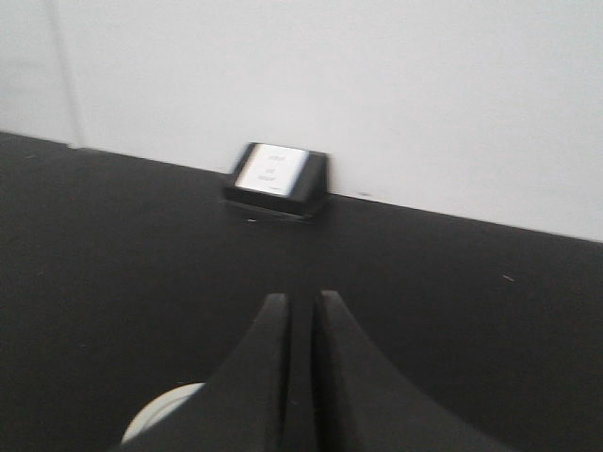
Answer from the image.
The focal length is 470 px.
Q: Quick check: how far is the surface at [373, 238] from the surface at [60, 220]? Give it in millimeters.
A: 471 millimeters
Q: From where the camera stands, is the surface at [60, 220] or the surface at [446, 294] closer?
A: the surface at [446, 294]
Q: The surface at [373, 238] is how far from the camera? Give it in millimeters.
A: 625 millimeters
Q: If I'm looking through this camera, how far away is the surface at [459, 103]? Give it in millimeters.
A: 603 millimeters
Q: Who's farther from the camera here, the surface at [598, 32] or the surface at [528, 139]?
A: the surface at [528, 139]
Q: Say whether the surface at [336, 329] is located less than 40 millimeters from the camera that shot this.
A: no
